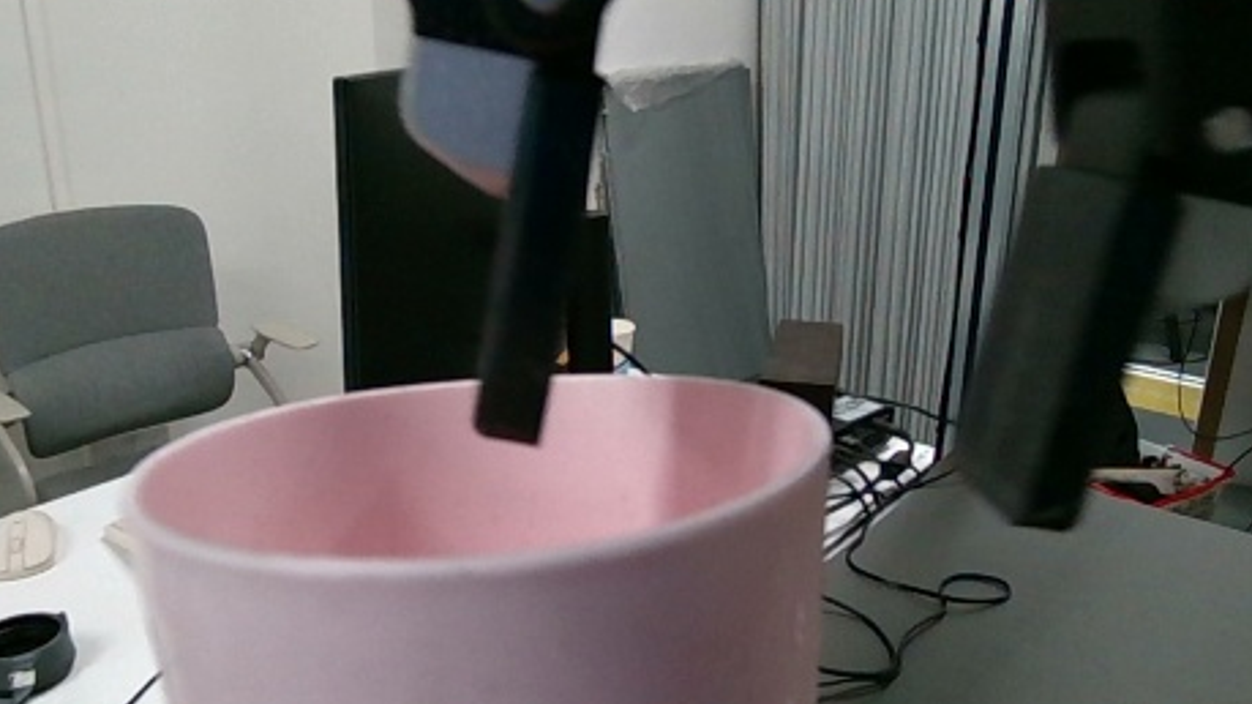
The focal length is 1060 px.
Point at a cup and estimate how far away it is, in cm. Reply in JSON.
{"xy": [489, 686], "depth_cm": 8.0}
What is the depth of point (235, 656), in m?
0.08
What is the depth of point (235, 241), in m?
2.44
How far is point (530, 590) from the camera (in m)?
0.08
